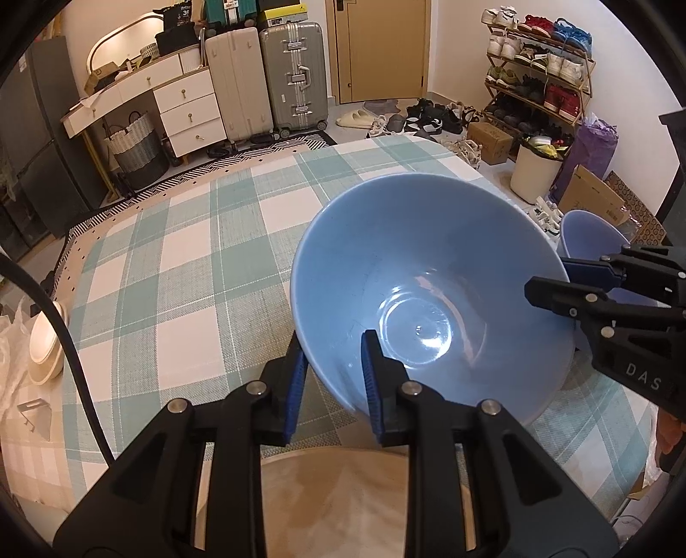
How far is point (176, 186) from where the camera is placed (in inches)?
61.83

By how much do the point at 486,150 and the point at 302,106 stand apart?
1408mm

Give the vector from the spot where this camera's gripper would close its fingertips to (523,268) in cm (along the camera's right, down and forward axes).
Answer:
(15.1, -3.6, 4.4)

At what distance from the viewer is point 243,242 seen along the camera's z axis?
1.206ft

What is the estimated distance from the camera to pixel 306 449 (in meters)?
0.16

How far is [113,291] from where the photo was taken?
1.053 feet

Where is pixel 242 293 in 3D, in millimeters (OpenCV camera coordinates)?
(-117, 30, 312)

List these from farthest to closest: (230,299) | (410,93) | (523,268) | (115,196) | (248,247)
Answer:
(410,93), (115,196), (248,247), (230,299), (523,268)

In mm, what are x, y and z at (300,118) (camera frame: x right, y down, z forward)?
(-279, -1160, 1781)

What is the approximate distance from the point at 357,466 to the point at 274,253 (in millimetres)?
275

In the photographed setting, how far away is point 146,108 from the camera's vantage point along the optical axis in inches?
54.88

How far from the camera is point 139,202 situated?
4.941 ft

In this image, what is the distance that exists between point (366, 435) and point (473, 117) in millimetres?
2484

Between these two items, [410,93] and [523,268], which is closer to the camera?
[523,268]

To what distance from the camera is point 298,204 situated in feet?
1.35

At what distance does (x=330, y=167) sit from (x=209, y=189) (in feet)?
0.80

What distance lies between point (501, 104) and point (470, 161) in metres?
0.81

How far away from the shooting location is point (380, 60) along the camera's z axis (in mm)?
2069

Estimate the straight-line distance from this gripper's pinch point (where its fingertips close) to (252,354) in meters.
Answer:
0.17

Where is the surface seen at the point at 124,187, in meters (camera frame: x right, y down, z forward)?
(-1.755, -0.678, 1.587)

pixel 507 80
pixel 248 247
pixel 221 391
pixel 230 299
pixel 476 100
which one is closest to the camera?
pixel 221 391

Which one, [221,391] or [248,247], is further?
[248,247]

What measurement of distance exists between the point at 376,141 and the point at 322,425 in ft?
1.83

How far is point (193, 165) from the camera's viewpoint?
5.728ft

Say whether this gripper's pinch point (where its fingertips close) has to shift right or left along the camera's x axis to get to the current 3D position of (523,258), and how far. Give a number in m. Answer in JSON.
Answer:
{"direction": "right", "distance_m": 0.151}

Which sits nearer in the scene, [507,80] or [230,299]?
[230,299]

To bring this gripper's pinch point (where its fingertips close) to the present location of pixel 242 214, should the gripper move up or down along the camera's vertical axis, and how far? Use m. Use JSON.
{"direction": "up", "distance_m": 0.124}
